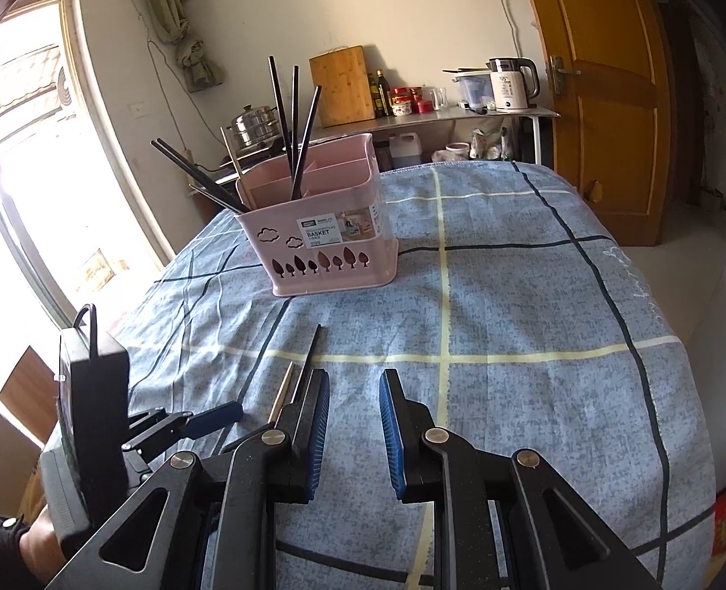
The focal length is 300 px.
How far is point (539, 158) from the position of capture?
39.73 inches

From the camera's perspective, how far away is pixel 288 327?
0.954 ft

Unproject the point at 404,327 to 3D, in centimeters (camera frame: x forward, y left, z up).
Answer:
(25.5, -3.5, -2.7)

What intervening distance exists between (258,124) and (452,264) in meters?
1.43

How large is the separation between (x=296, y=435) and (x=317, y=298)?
242 mm

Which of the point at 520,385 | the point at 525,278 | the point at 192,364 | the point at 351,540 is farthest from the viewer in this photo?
the point at 192,364

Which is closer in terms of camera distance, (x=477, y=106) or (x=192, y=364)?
(x=192, y=364)

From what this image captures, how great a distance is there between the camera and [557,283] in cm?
24.1

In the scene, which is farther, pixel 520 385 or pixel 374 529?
pixel 520 385

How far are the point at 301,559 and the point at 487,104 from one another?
1.47 m

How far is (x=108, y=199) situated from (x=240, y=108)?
0.96 m

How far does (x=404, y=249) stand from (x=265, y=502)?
1.057 ft

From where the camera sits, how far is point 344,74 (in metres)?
1.27

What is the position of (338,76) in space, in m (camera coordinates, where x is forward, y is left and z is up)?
(1.288, 0.118, 1.165)

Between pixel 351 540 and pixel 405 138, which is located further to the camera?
pixel 405 138

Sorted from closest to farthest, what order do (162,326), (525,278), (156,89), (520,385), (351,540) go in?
(351,540)
(520,385)
(525,278)
(162,326)
(156,89)

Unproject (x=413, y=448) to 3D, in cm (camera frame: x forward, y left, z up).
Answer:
(7.5, -1.4, -4.2)

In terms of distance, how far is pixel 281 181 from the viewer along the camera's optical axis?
300mm

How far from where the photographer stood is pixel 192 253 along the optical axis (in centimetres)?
54.1

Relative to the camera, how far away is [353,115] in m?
1.40

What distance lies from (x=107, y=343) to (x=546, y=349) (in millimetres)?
268

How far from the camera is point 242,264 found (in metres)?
0.43

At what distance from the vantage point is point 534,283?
0.25 metres
